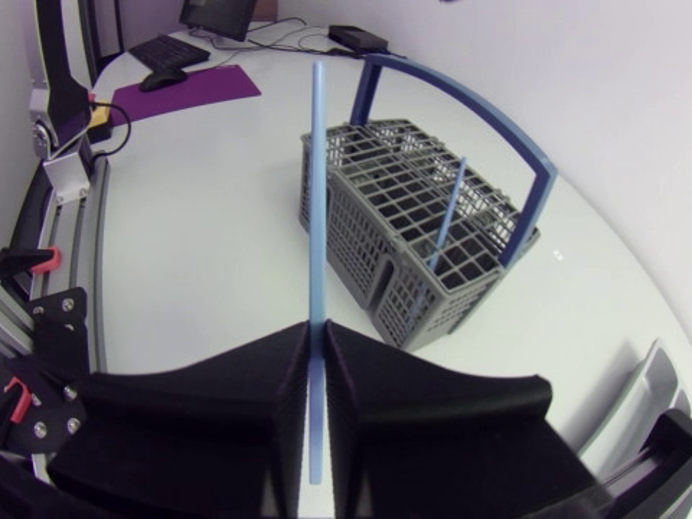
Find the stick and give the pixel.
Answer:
(316, 188)

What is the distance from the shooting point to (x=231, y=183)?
0.434m

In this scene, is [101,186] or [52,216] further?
[101,186]

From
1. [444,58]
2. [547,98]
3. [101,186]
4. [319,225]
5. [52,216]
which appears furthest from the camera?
[444,58]

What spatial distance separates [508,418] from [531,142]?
20.8cm

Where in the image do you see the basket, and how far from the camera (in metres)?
(407, 202), 0.275 metres

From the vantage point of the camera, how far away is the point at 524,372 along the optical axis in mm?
315

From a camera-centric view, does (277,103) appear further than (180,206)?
Yes

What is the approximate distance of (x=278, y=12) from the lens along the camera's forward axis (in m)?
1.736

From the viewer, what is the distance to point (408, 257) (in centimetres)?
23.4

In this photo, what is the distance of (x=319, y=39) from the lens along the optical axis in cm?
102.2

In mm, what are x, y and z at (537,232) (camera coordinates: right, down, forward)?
(182, -23, 273)

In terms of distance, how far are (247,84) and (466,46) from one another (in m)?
0.606

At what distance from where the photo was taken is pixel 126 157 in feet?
1.451

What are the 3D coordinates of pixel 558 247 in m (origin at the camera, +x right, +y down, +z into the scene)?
(0.353, -0.016, 0.461)

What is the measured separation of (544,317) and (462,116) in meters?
0.555

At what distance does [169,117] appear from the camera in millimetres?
539

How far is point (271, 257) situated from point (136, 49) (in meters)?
1.087

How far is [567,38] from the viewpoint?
1.540ft
